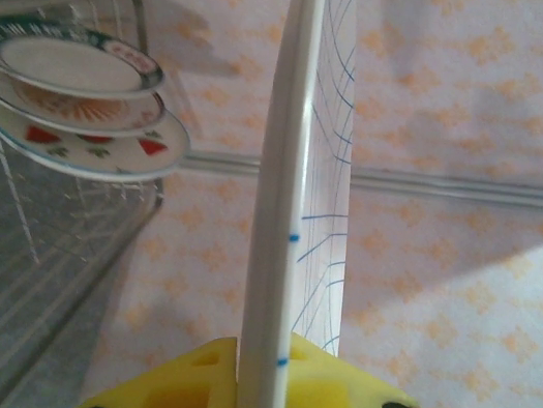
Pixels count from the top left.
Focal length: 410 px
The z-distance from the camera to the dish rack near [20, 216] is 18.9 in.
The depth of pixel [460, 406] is 26.6 in.
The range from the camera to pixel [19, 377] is 14.4 in.
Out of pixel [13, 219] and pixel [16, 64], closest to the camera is pixel [16, 64].
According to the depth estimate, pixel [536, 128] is 24.3 in from the camera.
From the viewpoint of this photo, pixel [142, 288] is 31.2 in away.
